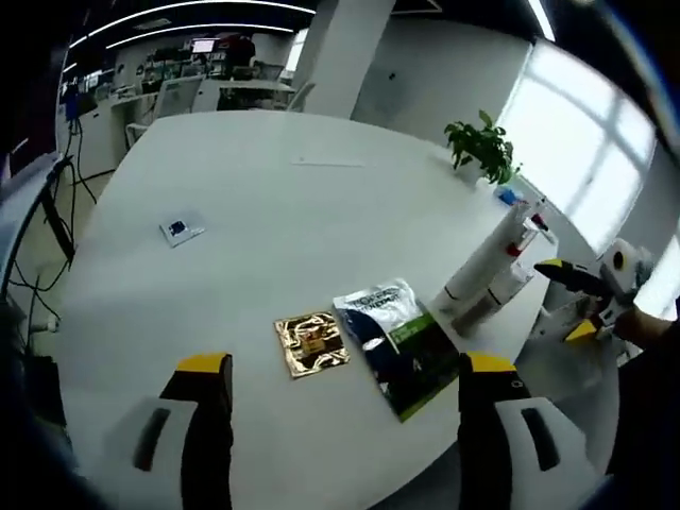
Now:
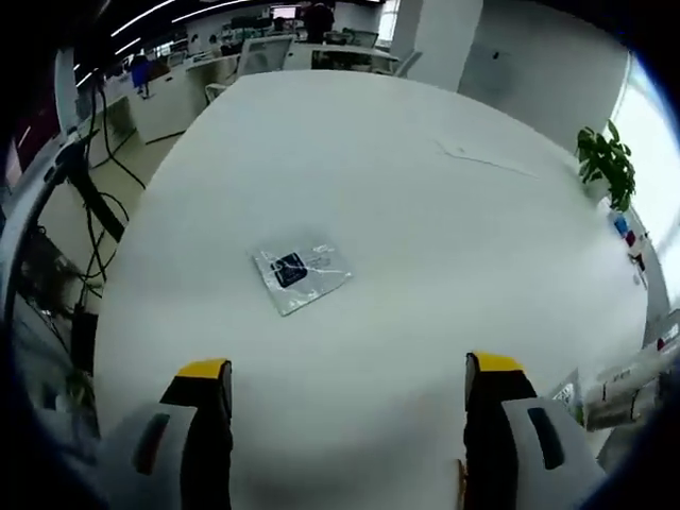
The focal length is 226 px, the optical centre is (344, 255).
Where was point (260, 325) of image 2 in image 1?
[163, 253]
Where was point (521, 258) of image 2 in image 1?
[335, 214]
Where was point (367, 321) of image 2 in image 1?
[215, 245]
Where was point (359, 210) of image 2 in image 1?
[219, 200]
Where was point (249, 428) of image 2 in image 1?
[152, 304]
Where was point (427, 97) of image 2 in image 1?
[299, 125]
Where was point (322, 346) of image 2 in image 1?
[191, 258]
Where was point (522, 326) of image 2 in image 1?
[329, 248]
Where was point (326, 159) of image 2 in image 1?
[205, 176]
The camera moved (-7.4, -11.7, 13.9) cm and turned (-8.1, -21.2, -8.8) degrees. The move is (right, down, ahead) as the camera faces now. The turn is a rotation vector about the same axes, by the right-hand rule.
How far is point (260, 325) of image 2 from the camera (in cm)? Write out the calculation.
Same point in image 1: (163, 253)
Lens distortion: too large to triangulate
Depth by eye: about 14.6 cm
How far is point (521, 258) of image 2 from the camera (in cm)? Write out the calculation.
Same point in image 1: (335, 214)
Lens distortion: too large to triangulate
Depth by eye: about 20.7 cm
